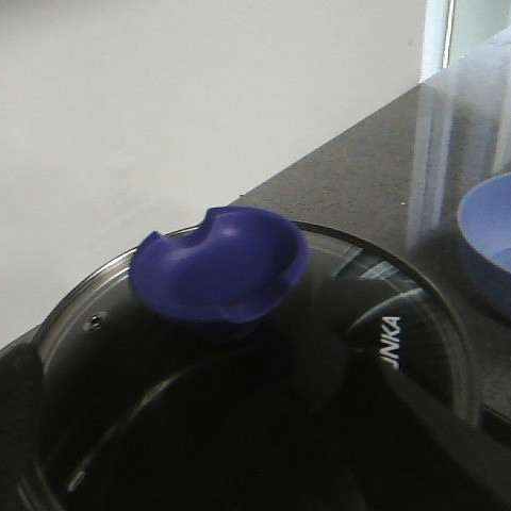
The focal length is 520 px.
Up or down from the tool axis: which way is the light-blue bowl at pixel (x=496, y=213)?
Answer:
down
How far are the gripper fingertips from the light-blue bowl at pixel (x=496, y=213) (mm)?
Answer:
385
